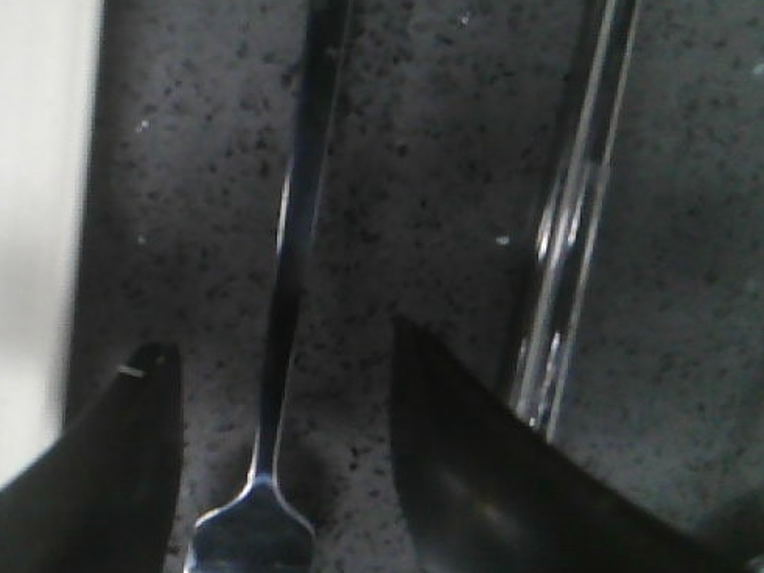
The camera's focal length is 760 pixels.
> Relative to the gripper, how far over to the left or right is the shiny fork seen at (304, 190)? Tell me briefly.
That's 2 mm right.
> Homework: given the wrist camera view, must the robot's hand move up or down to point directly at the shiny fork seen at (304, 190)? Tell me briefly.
Should be up.
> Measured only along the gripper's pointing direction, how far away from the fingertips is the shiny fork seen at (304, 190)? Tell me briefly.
It's 38 mm.
